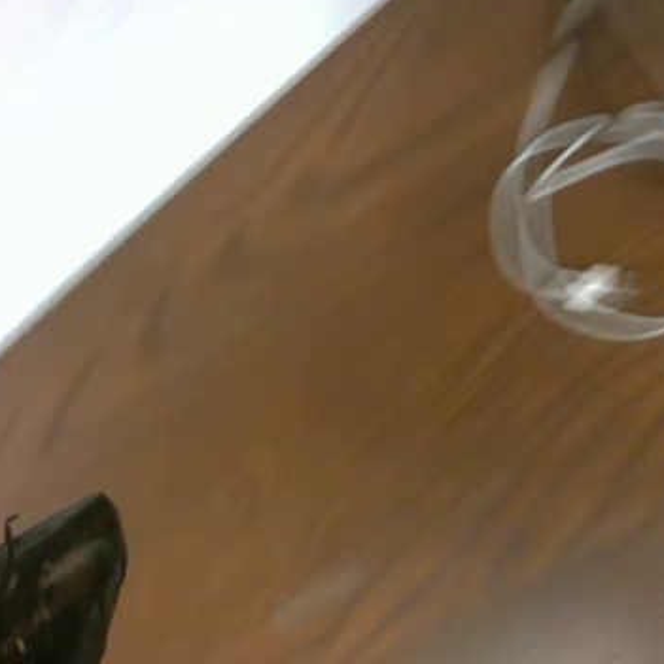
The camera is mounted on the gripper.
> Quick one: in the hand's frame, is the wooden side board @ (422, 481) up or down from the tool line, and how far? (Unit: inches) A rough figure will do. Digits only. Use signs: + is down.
6
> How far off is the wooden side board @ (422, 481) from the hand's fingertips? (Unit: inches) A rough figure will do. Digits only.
11
